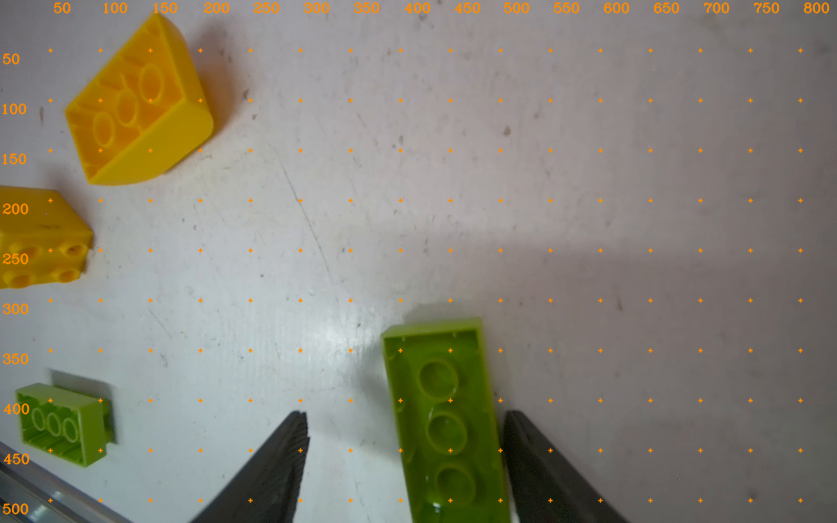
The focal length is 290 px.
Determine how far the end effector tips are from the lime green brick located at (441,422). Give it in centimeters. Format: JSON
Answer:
{"answer_cm": 1.4}
